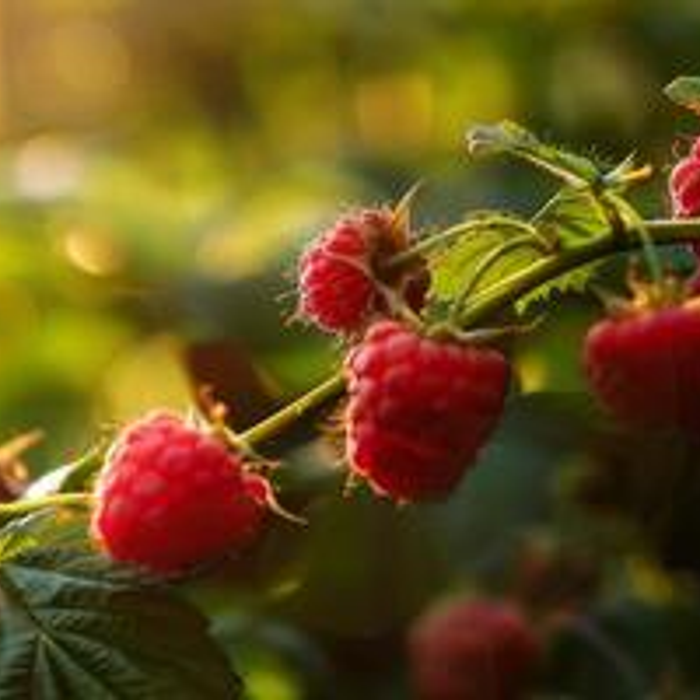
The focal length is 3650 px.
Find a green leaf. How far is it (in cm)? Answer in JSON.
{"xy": [533, 152], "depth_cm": 47.5}
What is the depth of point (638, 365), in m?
0.460
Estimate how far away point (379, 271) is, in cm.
49.1
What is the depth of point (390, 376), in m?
0.466
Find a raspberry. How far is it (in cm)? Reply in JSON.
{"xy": [418, 411], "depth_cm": 46.3}
